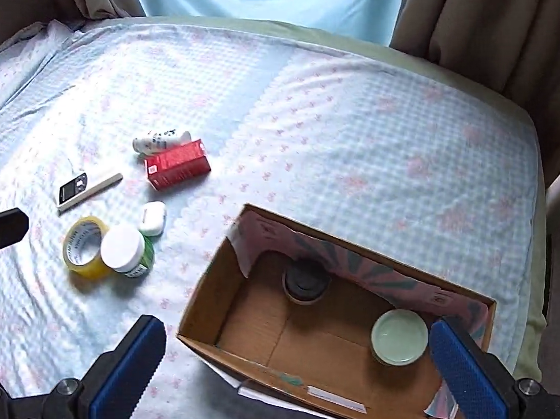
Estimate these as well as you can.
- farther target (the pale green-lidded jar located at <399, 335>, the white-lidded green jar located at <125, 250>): white-lidded green jar
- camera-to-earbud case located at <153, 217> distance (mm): 459
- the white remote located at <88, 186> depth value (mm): 489
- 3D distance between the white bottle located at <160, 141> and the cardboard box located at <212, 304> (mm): 310
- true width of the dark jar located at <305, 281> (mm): 54
